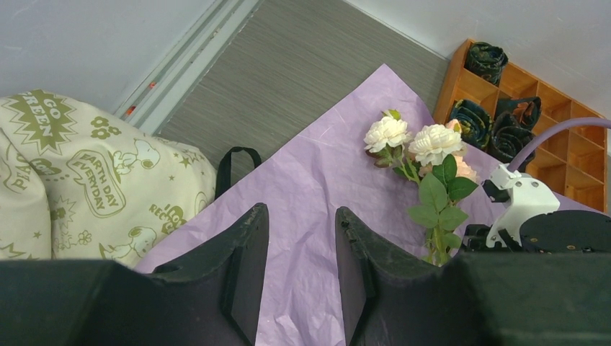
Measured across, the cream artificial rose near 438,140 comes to 6 centimetres.
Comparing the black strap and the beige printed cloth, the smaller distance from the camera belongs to the beige printed cloth.
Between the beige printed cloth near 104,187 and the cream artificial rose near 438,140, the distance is 41 centimetres.
